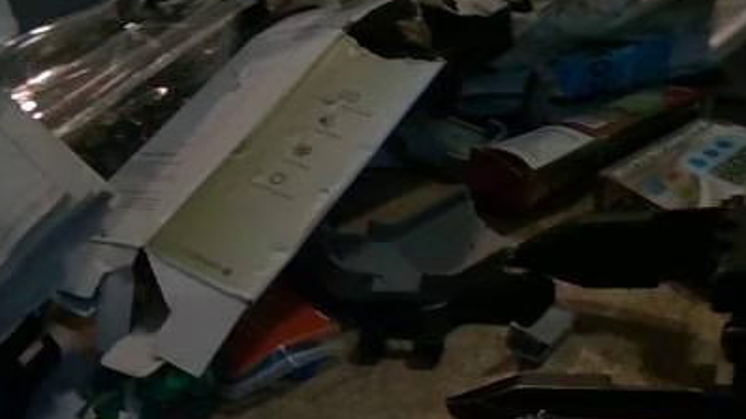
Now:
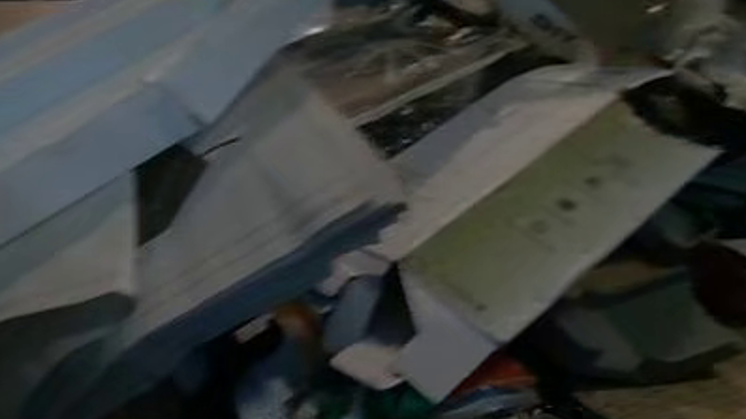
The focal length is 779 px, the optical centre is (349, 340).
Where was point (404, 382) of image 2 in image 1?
[166, 362]
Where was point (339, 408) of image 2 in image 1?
[115, 404]
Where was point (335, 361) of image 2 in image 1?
[105, 359]
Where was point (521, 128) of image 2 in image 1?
[258, 86]
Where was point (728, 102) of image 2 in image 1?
[460, 10]
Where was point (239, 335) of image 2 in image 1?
[22, 359]
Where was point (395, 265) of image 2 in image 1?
[142, 251]
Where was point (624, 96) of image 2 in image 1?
[348, 30]
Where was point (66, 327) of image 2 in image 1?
out of view
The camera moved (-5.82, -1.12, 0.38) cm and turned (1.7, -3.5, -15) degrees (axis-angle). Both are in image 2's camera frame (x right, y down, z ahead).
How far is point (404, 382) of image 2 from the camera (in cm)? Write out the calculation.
Match in image 1: (166, 362)
Lens distortion: small
Without the rotation = (166, 362) rotated by (-1.7, 3.5, 15) degrees = (213, 343)
Disparity in x = 213 − 404 = -191 px
Pixels from centre = 213 − 349 = -136 px
Depth = (focal length × move right − pixels from centre × move ahead) / disparity = (779 × (-5.82) − (-136) × 0.38) / (-191) = (-4533.78 − (-51.68)) / (-191) = -4482.1 / (-191) = 23.5 cm
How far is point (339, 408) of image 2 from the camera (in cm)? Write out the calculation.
Match in image 1: (115, 404)
Lens distortion: small
Without the rotation = (115, 404) rotated by (-1.7, 3.5, 15) degrees = (154, 370)
Disparity in x = 154 − 339 = -185 px
Pixels from centre = 154 − 349 = -195 px
Depth = (focal length × move right − pixels from centre × move ahead) / disparity = (779 × (-5.82) − (-195) × 0.38) / (-185) = (-4533.78 − (-74.1)) / (-185) = -4459.68 / (-185) = 24.1 cm
